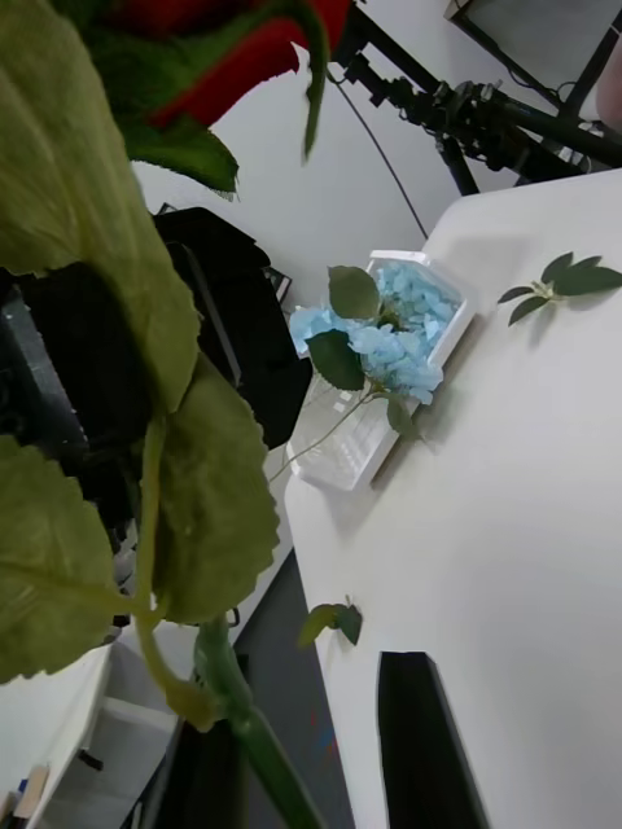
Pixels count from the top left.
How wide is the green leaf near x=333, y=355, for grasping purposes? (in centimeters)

~6 centimeters.

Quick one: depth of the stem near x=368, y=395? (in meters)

~0.76 meters.

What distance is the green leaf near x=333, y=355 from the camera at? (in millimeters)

~698 millimeters.

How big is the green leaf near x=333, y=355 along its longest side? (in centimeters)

~9 centimeters.

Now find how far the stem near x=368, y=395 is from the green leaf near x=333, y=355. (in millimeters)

~98 millimeters.

